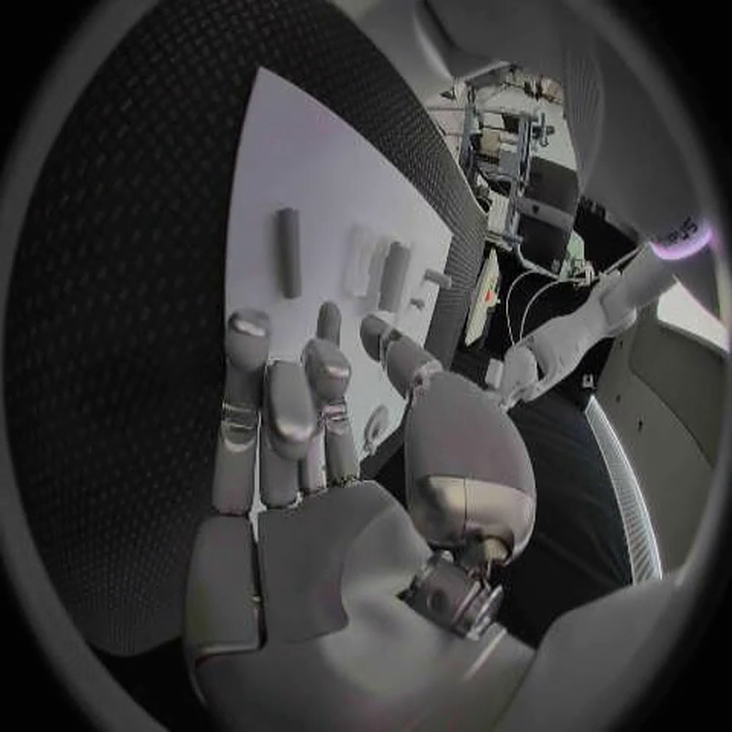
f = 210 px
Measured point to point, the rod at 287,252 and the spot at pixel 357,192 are three inches apart.
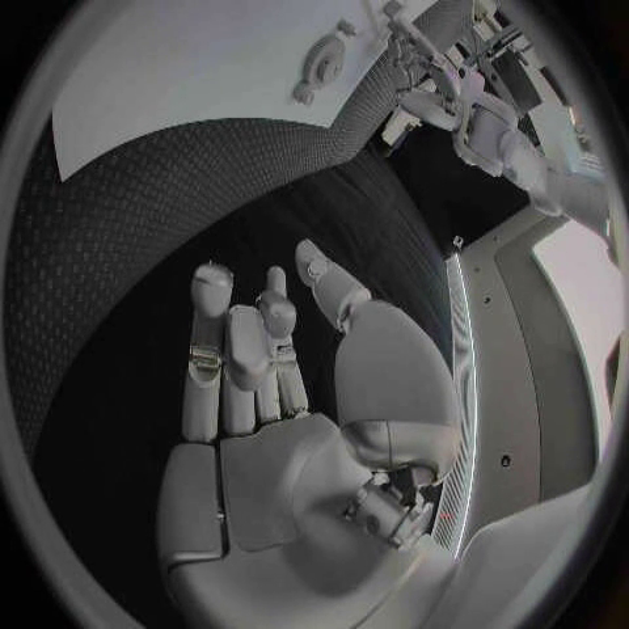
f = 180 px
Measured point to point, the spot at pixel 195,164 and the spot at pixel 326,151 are fourteen inches apart.
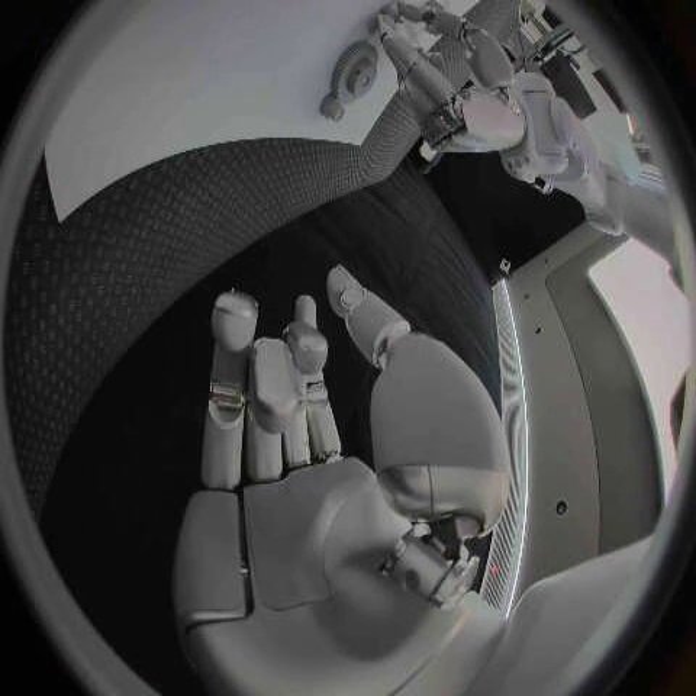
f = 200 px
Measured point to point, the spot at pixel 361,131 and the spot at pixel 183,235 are eleven inches apart.
